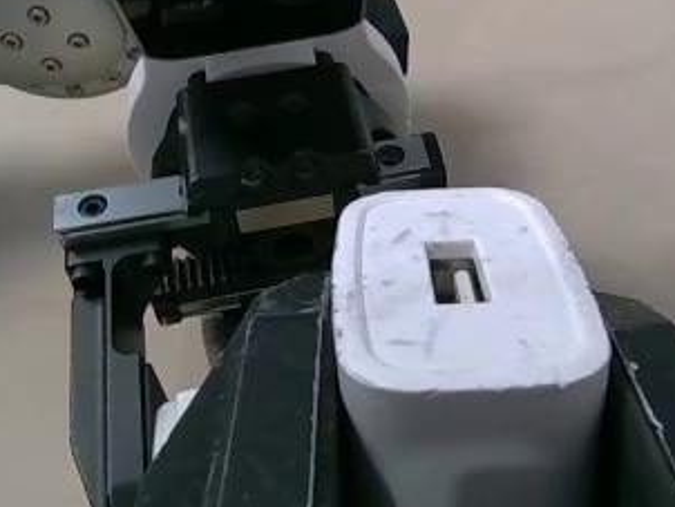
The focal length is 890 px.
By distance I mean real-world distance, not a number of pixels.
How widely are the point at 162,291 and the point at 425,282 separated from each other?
0.104 metres

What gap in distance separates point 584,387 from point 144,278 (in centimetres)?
11.5

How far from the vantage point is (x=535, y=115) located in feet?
0.912

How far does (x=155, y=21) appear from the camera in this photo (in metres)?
0.146

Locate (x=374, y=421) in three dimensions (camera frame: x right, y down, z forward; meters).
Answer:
(0.003, 0.013, 0.067)

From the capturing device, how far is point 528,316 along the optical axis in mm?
72

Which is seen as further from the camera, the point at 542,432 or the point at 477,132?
the point at 477,132

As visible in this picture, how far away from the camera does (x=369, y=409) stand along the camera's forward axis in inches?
2.63

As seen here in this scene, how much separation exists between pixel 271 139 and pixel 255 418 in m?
0.106

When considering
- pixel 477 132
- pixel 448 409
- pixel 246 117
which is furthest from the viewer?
pixel 477 132

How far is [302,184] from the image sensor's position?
0.159m

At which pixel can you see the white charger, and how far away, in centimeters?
(457, 423), 6.6 centimeters

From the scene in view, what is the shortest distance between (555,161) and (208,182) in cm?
13.2

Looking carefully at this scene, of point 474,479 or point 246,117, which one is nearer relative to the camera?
point 474,479

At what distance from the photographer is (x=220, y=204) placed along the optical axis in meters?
0.158

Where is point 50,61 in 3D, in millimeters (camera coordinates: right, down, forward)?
(-81, -55, 251)

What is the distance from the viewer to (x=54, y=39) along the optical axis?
242 mm

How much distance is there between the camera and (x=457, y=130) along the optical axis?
0.909ft
